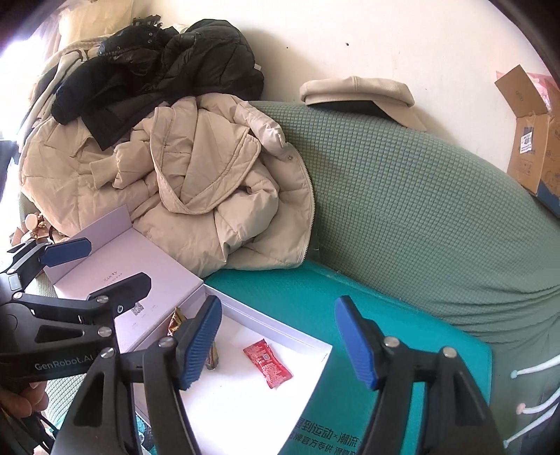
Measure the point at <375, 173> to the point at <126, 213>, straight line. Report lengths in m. Around 0.489 metres, point to point.
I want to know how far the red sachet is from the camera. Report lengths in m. Roughly 0.279 metres from the viewpoint.
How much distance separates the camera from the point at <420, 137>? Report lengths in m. Looks like 0.264 metres.
